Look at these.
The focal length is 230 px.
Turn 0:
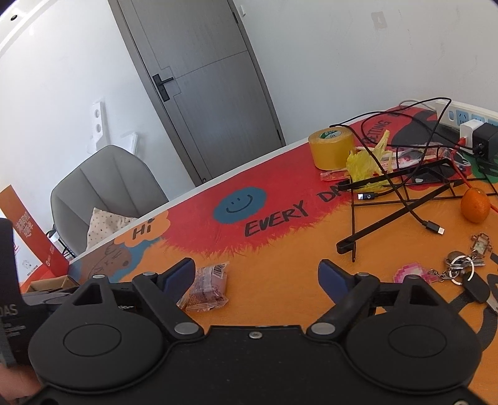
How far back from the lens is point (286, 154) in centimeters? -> 47.6 centimetres
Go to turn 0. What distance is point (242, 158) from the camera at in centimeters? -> 198.1 centimetres
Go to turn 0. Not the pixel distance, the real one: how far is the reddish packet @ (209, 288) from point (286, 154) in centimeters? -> 33.0 centimetres
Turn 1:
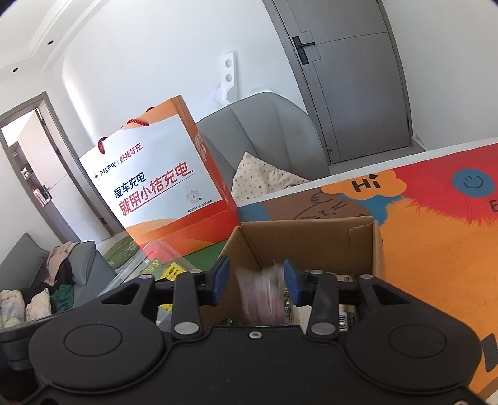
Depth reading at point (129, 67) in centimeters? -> 157.9 centimetres
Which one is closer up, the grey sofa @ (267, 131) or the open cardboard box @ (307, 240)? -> the open cardboard box
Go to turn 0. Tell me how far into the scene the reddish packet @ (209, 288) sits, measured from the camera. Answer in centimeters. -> 23.5 centimetres
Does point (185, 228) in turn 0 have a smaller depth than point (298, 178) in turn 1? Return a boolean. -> true
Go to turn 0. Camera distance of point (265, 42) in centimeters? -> 126.4 centimetres
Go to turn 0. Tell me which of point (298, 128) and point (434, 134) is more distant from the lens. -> point (298, 128)
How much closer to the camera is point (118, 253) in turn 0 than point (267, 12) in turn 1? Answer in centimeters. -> 85.7 centimetres
